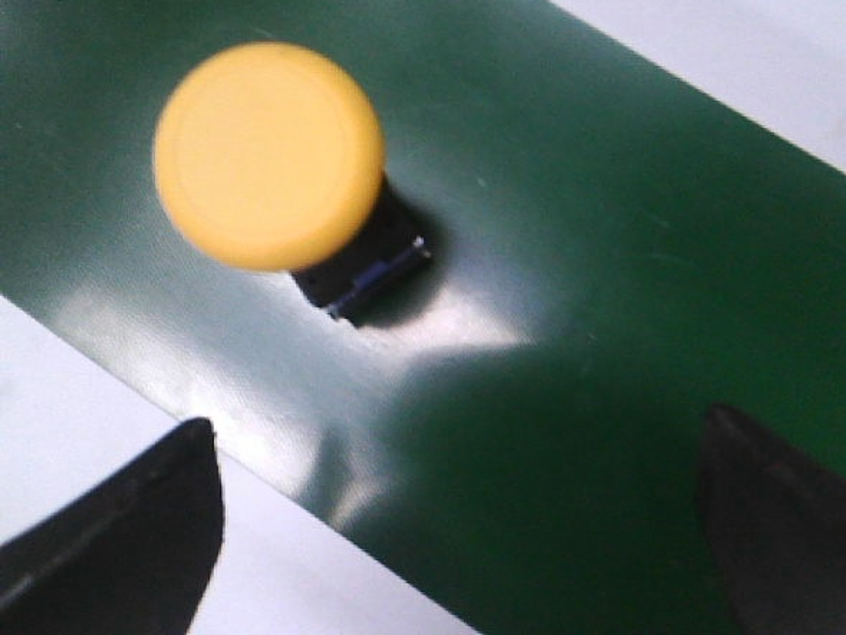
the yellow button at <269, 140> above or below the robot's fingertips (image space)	above
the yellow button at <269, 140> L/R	left
